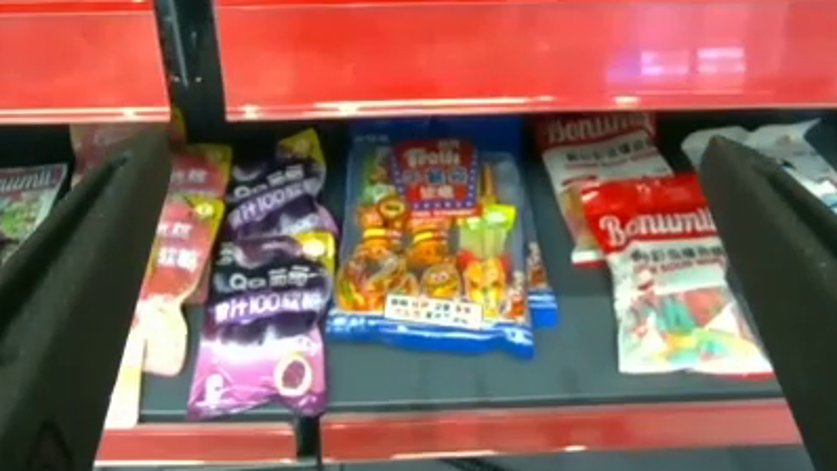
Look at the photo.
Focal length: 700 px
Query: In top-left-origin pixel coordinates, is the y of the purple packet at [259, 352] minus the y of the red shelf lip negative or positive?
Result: positive
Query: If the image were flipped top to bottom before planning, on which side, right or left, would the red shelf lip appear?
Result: right
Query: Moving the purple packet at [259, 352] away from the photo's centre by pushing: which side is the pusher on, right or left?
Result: right
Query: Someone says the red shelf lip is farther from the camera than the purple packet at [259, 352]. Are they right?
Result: no
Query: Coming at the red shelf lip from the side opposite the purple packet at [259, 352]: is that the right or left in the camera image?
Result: right
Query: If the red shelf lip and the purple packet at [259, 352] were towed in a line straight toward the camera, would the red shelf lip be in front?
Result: yes
